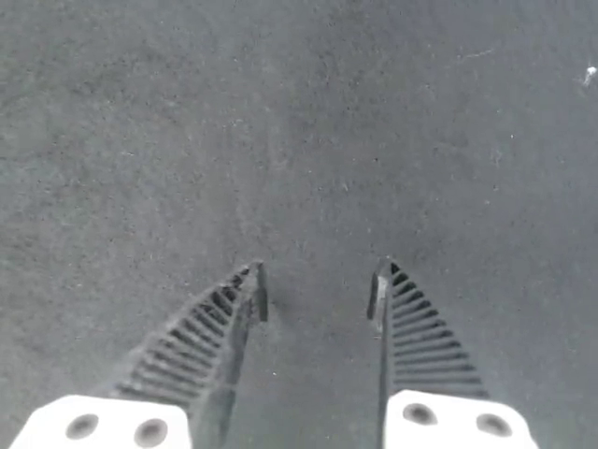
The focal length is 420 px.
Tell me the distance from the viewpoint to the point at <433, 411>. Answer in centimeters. 7.4 cm.
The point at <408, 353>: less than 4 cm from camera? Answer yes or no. No.
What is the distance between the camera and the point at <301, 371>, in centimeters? 19.1 cm.
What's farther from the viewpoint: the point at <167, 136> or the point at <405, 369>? The point at <167, 136>.
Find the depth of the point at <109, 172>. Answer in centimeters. 17.8 cm.
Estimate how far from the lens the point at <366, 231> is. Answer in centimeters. 18.7 cm.
